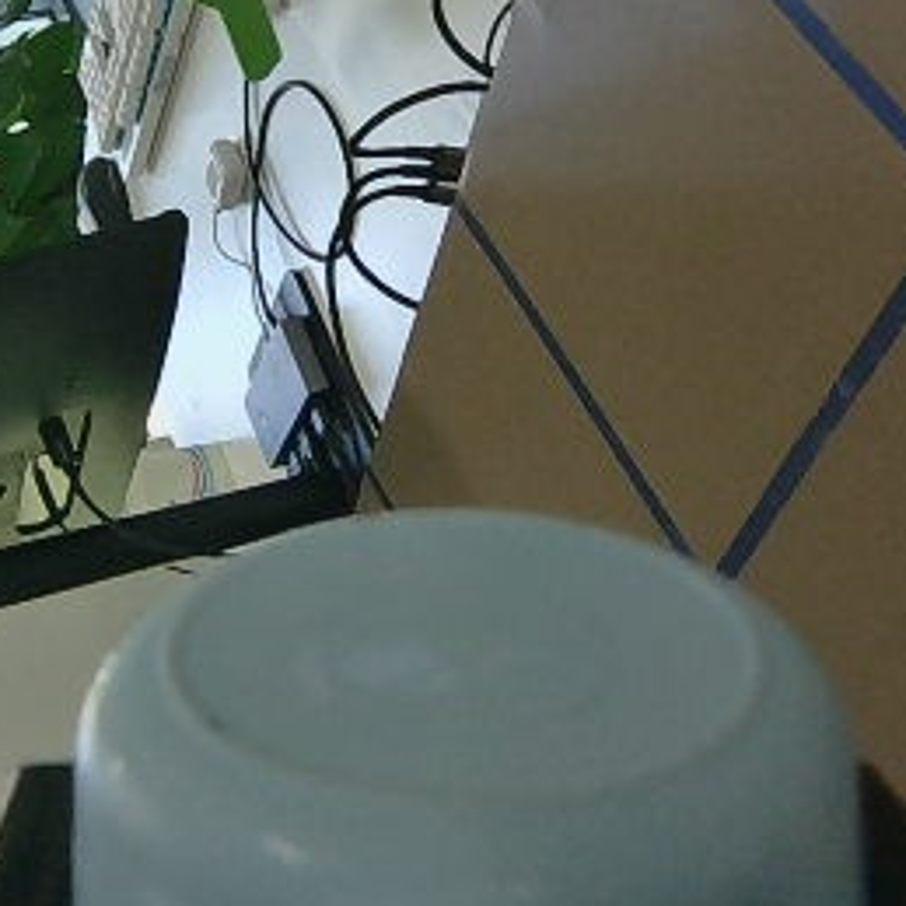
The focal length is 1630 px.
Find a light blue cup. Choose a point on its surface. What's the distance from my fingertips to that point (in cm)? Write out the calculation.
Where the fingertips would meet: pixel (441, 834), depth ≈ 16.0 cm
Light blue cup: pixel (466, 799), depth ≈ 10.5 cm
Ahead = object depth - fingertip depth = 10.5 - 16.0 = -5.5 cm
Right of the fingertips ≈ -0.2 cm
Down from the fingertips ≈ -2.2 cm
Distance = sqrt(ahead^2 + right^2 + down^2) = sqrt((-5.5)^2 + (-0.2)^2 + (-2.2)^2) = 5.9 cm
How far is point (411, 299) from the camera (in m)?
0.989
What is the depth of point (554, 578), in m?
0.135
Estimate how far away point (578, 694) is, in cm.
11.8
